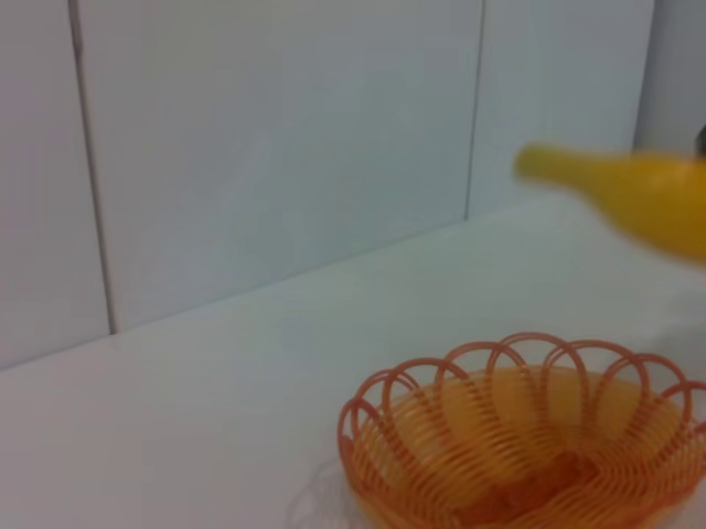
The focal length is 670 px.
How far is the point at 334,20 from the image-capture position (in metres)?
0.50

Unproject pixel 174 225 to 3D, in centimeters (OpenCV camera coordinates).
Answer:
(-11.5, -2.9, 45.4)

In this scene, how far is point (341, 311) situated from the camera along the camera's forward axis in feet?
1.60

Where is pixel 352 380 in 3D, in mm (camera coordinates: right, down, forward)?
(4, 67, 397)

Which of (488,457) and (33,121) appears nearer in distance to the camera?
(488,457)

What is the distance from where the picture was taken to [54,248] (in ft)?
1.32

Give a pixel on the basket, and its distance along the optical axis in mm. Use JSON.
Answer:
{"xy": [530, 442], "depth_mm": 313}

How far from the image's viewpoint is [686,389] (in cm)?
29.9

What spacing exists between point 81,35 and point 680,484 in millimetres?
371

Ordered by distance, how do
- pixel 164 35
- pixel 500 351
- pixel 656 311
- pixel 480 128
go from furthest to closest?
pixel 480 128 > pixel 656 311 > pixel 164 35 > pixel 500 351

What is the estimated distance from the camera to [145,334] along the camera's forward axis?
0.45 m

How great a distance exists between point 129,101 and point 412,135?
0.876 feet

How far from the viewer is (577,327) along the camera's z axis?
46.5 cm

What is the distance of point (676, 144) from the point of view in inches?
35.00

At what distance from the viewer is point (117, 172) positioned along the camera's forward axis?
1.366 feet

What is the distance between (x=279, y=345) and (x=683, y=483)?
0.818ft

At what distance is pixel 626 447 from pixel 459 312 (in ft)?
0.63

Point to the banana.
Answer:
(629,193)

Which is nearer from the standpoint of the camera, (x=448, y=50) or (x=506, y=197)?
(x=448, y=50)
